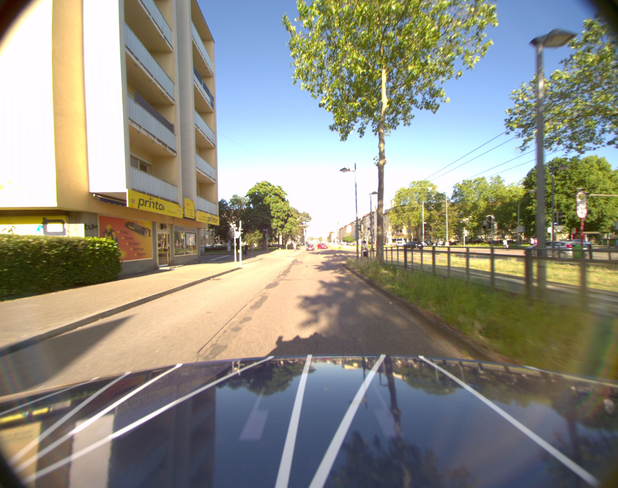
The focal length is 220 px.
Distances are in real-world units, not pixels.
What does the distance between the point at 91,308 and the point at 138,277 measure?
5723mm

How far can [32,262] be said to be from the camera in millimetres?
6296

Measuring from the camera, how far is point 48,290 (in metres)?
6.78

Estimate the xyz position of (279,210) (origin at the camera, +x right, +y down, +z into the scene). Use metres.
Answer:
(-5.82, -6.79, 40.98)

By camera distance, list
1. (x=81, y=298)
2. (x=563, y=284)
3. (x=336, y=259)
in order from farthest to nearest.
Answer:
(x=336, y=259), (x=563, y=284), (x=81, y=298)

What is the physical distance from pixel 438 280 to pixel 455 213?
57508 millimetres

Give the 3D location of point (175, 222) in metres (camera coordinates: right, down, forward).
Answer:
(-9.22, -1.62, 14.85)

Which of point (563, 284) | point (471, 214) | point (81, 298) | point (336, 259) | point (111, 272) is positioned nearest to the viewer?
point (81, 298)

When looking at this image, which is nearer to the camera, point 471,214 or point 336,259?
point 336,259

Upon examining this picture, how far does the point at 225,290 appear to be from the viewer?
8.20m

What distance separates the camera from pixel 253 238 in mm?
69632

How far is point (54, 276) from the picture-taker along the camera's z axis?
6865 millimetres

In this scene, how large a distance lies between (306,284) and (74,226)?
970 centimetres

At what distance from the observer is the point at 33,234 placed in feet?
28.7

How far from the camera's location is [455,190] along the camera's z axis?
6328 cm

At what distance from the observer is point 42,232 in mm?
8751

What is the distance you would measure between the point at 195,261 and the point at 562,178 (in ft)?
199

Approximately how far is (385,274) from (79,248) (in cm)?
1126

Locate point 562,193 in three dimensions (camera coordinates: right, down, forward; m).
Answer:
(44.91, -9.40, 38.66)

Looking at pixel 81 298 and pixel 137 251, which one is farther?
pixel 137 251

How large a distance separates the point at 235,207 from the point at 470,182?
63.2 metres

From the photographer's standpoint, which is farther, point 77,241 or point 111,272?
point 111,272

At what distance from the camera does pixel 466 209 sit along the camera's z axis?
57408mm
